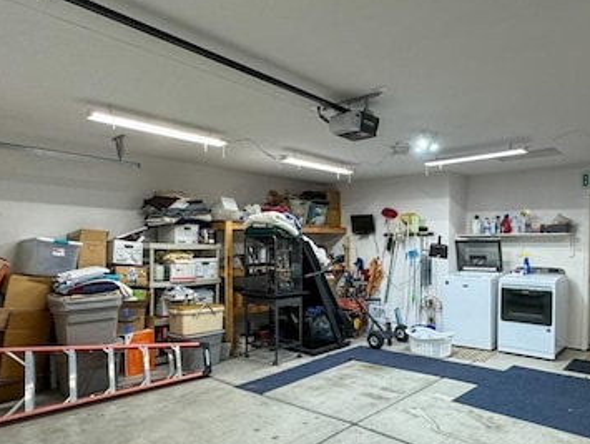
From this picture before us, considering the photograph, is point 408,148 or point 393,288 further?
point 393,288

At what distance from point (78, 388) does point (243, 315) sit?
96.3 inches

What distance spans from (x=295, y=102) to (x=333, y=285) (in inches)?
167

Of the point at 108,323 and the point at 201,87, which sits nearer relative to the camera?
the point at 201,87

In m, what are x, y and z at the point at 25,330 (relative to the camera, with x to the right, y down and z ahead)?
(-2.56, 1.09, 4.37)

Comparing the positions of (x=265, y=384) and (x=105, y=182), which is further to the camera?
(x=105, y=182)

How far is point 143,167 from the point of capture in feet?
18.7

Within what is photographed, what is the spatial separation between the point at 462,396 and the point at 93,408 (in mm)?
3411

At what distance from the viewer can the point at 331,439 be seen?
2.92 metres

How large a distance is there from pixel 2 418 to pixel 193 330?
1925 millimetres

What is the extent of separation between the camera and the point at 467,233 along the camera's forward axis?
6.20 metres

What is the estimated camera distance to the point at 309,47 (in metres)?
2.42

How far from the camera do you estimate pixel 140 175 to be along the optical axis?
5.67 metres

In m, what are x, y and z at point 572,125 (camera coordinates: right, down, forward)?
(2.60, -0.89, 3.53)

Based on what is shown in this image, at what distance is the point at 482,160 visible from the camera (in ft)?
16.3

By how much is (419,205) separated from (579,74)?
154 inches

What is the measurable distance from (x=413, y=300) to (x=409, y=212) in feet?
4.71

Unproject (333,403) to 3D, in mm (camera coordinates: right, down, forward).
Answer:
(380, 1688, 3630)

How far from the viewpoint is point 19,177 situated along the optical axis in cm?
481

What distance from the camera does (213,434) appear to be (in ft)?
10.4

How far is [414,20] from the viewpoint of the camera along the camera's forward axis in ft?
6.77

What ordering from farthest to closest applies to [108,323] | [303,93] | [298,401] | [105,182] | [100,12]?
[105,182] → [108,323] → [298,401] → [303,93] → [100,12]

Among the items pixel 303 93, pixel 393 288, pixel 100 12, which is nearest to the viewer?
pixel 100 12
